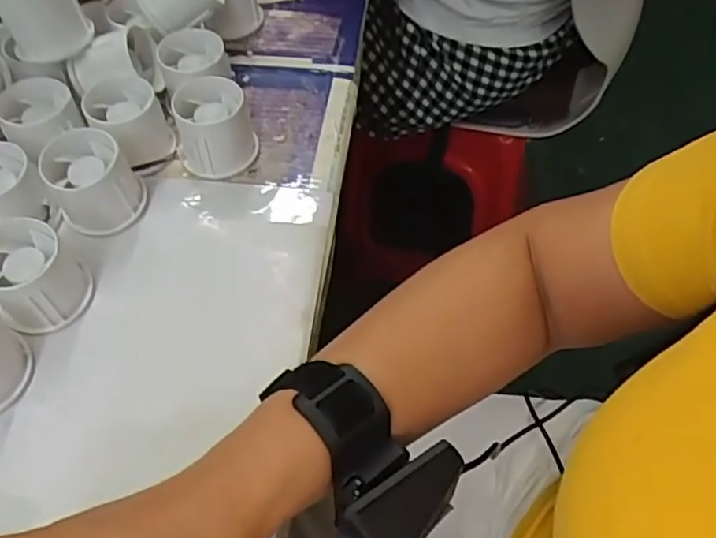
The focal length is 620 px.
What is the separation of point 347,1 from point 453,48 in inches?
8.51

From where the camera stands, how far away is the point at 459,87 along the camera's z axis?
2.516ft

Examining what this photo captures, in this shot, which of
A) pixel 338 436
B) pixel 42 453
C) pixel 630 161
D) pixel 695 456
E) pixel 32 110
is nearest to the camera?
pixel 695 456

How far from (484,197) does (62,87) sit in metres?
0.762

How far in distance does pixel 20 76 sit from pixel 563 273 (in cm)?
40.3

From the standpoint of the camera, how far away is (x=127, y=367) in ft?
1.222

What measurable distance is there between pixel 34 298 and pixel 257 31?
310 millimetres

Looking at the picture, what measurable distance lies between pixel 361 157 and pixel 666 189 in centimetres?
64.6

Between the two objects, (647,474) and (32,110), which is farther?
(32,110)

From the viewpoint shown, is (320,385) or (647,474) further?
(320,385)

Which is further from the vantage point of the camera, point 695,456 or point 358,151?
point 358,151

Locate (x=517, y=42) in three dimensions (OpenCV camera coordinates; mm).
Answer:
(189, -270, 744)

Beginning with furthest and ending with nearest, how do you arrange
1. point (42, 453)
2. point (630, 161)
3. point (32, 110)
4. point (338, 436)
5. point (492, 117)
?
point (630, 161) → point (492, 117) → point (32, 110) → point (42, 453) → point (338, 436)

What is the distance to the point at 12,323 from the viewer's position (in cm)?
37.7

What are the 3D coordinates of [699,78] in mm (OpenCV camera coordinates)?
(858, -479, 1591)

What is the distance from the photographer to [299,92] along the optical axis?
0.496m

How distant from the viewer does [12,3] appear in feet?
1.338

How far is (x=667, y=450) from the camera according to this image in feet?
0.674

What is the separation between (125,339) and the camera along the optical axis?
0.379 meters

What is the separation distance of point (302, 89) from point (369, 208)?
1.694ft

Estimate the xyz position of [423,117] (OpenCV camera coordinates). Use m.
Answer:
(0.084, -0.196, 0.805)

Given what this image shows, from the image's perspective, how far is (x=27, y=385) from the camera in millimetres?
362

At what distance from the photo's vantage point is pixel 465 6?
2.326 ft
